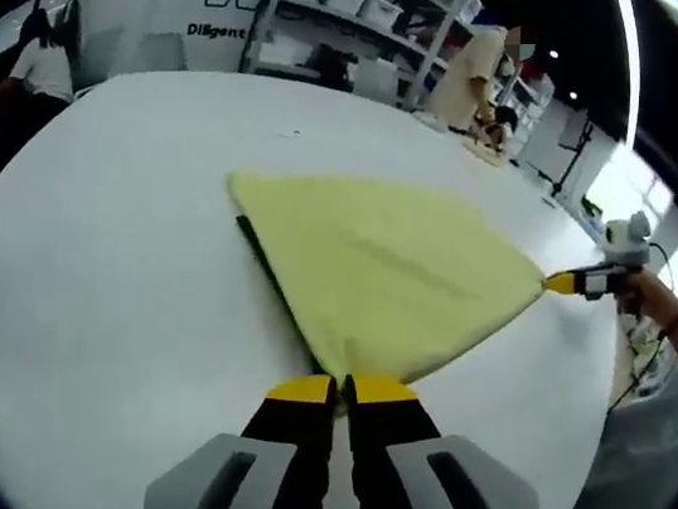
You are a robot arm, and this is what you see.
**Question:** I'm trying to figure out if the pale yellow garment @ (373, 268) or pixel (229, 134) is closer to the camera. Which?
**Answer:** That would be the pale yellow garment @ (373, 268).

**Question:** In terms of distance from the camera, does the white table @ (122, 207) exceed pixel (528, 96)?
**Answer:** no

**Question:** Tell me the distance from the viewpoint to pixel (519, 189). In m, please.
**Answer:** Its depth is about 0.846 meters.

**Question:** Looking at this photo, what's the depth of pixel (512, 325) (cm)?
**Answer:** It's roughly 22.0 centimeters from the lens.

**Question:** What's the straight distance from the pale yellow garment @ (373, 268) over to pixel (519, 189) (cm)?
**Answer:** The distance is about 97.6 centimeters.

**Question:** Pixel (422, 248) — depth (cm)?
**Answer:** It's about 24.2 centimeters away.

